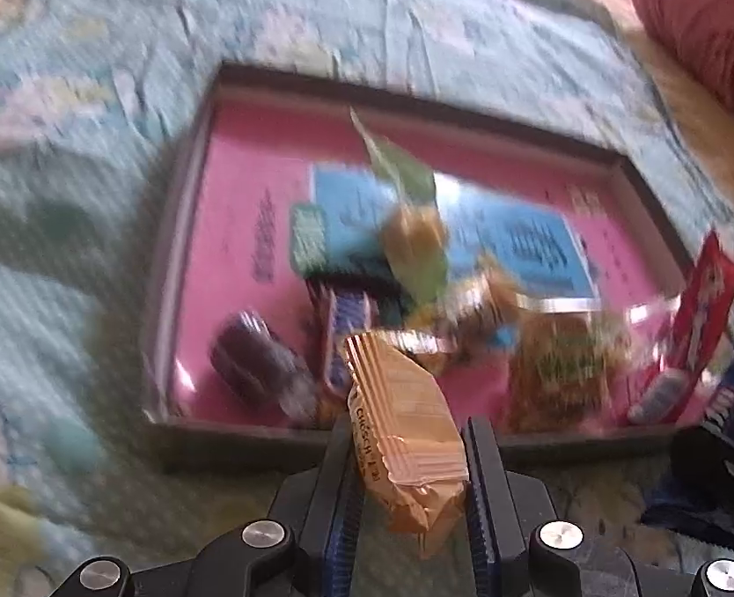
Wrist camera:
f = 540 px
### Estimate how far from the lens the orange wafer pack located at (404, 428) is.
about 10.8 cm

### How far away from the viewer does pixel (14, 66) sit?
about 26.4 cm

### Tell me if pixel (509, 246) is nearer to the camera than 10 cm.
no

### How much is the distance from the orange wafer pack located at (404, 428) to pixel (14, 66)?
about 32.5 cm

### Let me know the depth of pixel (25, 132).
about 23.0 cm

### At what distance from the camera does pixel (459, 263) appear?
about 27.9 cm

